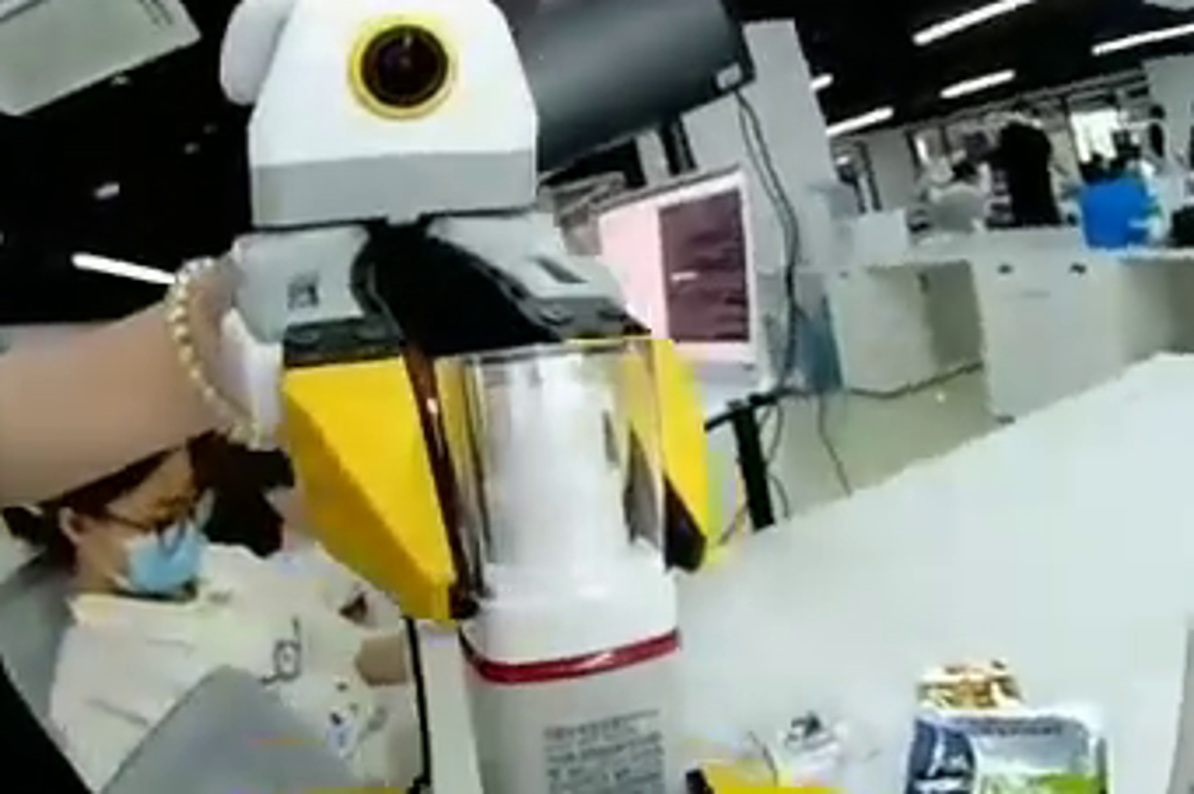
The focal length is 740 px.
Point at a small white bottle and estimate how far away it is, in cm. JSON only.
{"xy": [572, 634], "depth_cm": 9.0}
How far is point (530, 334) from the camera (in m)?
0.15
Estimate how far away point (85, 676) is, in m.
0.61
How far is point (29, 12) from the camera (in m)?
1.76
